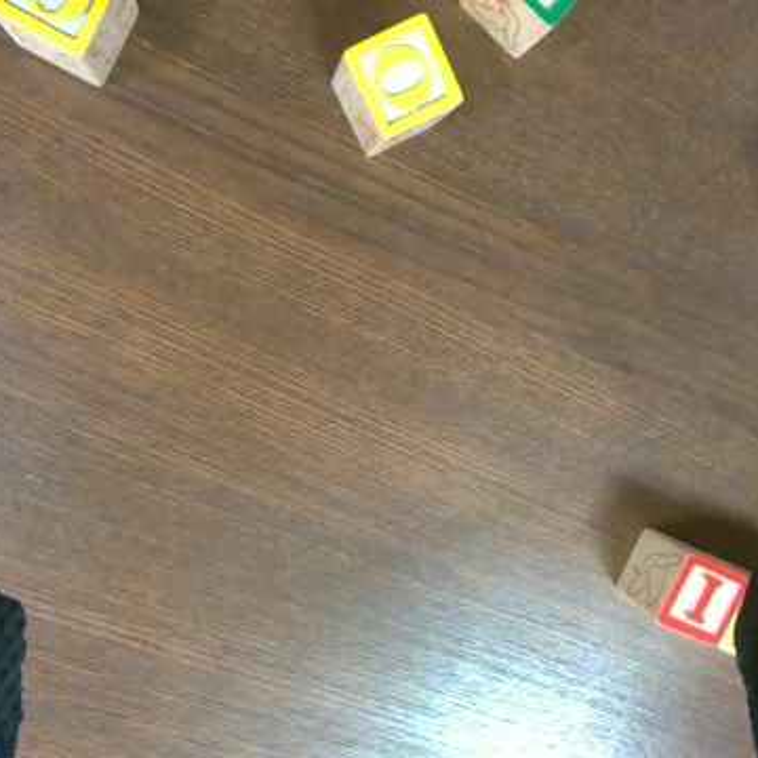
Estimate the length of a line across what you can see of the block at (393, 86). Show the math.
Actual span ≈ 3.8 cm
Endpoints: (343, 110), (446, 61)
Span in the image = √((446 − 343)² + (110 − 61)²) = 114 px
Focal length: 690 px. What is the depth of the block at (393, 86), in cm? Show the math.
Distance from the camera = focal length × actual span ÷ span in the image = 690 × 3.8 ÷ 114 = 23.0 cm
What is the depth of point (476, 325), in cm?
26.2
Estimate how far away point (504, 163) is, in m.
0.258
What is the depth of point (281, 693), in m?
0.265
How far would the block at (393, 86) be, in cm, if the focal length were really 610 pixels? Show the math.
Distance from the camera = focal length × actual span ÷ span in the image = 610 × 3.8 ÷ 114 = 20.3 cm
